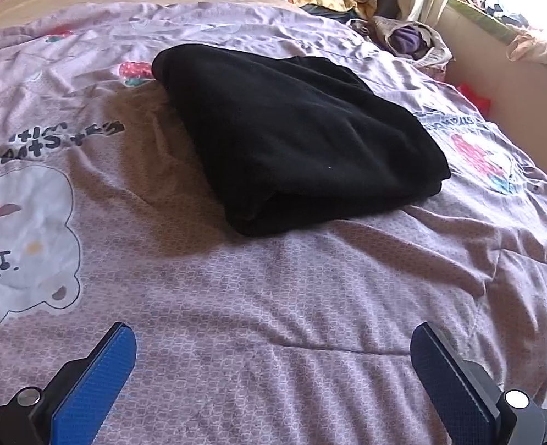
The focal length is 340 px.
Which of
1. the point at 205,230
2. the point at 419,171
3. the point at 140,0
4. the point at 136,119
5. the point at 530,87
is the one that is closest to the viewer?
the point at 205,230

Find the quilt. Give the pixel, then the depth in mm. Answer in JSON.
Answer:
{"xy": [216, 313], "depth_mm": 177}

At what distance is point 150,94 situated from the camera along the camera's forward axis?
0.324 m

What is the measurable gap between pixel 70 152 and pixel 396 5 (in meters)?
1.924

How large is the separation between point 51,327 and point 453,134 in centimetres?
50.3

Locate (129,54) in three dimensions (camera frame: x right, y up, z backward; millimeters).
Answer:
(-196, 231, -393)

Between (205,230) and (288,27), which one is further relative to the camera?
(288,27)

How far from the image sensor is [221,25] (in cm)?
57.0

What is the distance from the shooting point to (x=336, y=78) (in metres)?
0.338

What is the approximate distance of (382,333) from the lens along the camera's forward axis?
7.69 inches

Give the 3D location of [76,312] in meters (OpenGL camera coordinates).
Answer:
(-0.108, -0.048, -0.158)

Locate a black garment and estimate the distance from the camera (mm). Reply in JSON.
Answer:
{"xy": [299, 142], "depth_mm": 221}

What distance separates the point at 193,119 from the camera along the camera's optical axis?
24.4 centimetres

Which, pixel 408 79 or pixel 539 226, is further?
pixel 408 79

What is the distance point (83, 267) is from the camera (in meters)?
0.179

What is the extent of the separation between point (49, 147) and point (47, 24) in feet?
1.260

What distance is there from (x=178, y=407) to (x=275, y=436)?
50 mm

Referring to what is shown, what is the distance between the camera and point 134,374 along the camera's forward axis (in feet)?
0.473

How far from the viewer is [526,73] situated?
1.188m
